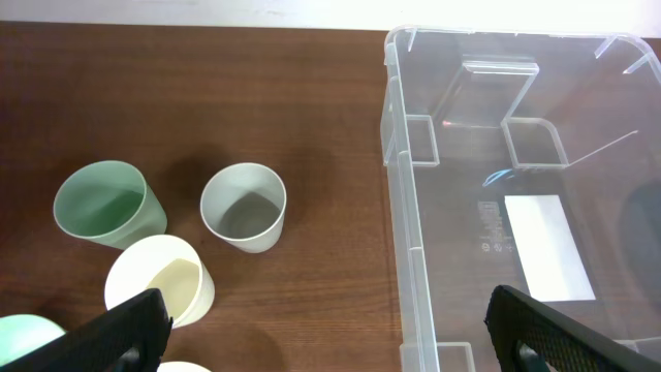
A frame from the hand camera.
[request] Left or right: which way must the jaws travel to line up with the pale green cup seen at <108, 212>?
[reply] Left, no doubt.
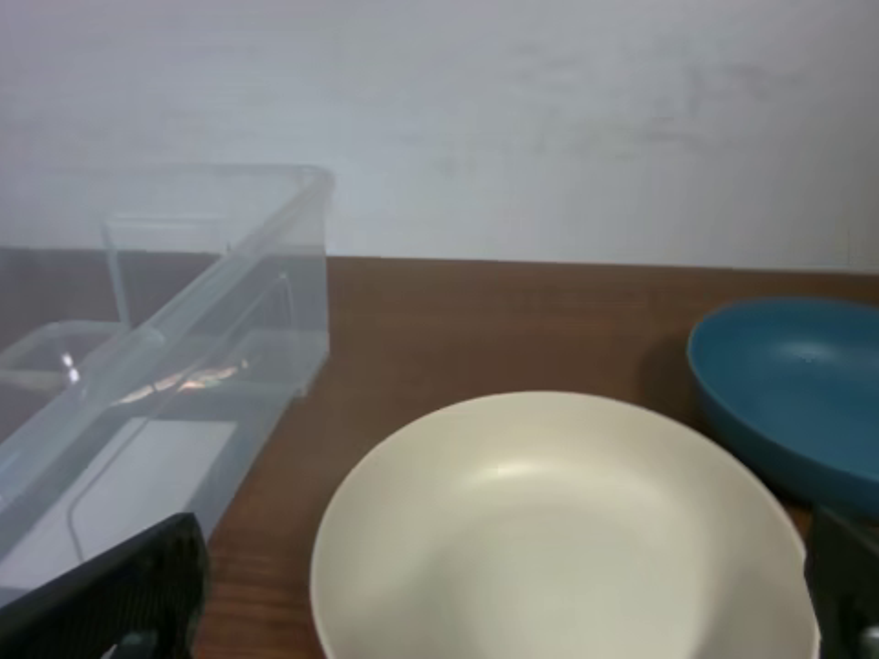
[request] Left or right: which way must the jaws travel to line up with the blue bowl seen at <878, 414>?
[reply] Right, no doubt.
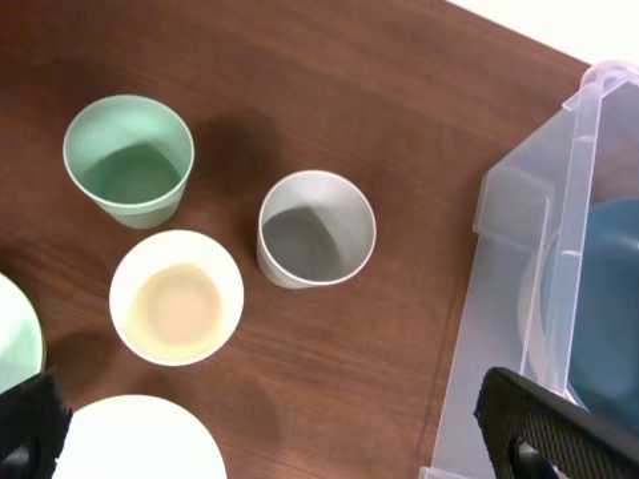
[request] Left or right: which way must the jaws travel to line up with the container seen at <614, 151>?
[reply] Right, no doubt.
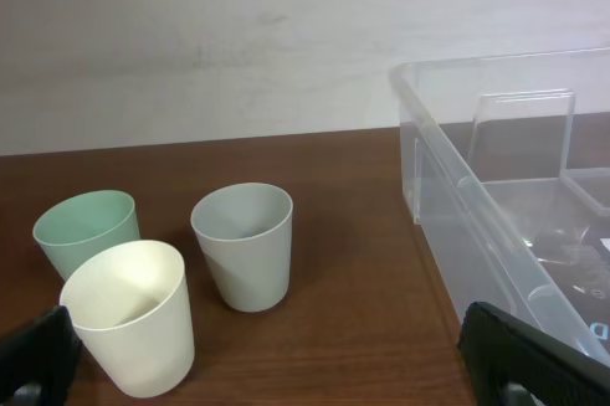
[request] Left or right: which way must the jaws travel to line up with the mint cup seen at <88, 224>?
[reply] Left, no doubt.
